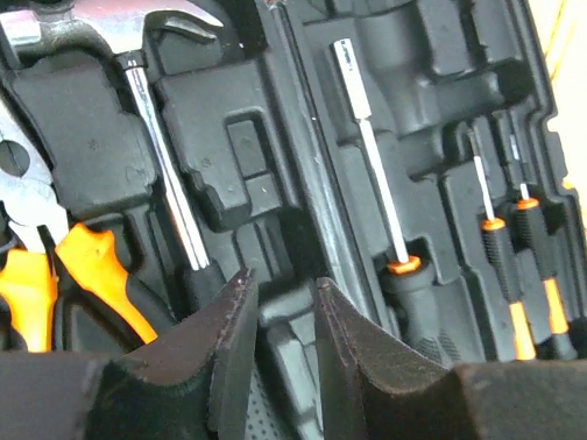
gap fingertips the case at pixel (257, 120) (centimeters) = 7
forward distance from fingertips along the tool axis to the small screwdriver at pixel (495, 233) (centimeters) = 7
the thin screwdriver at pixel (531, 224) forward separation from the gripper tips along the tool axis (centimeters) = 8
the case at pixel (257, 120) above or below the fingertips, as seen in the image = above
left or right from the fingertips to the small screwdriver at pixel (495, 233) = right
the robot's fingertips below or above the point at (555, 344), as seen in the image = above
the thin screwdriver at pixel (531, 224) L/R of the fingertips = right
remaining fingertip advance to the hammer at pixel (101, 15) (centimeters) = 8
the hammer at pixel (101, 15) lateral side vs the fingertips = left
